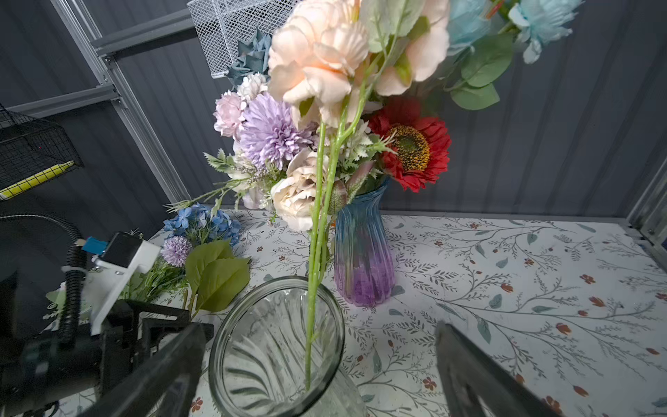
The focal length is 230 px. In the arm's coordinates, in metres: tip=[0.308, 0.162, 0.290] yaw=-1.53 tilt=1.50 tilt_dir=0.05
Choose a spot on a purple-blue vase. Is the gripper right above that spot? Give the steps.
Purple-blue vase: pixel (364, 277)
Going straight down, the gripper lands: below the image
Offset right in the image ≈ 0.036 m
Offset up in the image ≈ 0.200 m
Image right, in the arm's axes = (cos(yaw), sin(yaw)) = (cos(-1.53), sin(-1.53)) = (0.041, -0.999)
Image up, in the arm's axes = (-sin(yaw), cos(yaw)) = (0.999, 0.041)
Move = offset right · image right + offset up · image up = 0.036 · (0.041, -0.999) + 0.200 · (0.999, 0.041) = (0.201, -0.028) m
Goal = tip + move = (0.308, 0.162) + (0.201, -0.028) = (0.509, 0.134) m
Distance to move = √(0.201² + (-0.028)²) = 0.203 m
Lined up (within 0.02 m)? 0.203 ≥ 0.02, so no
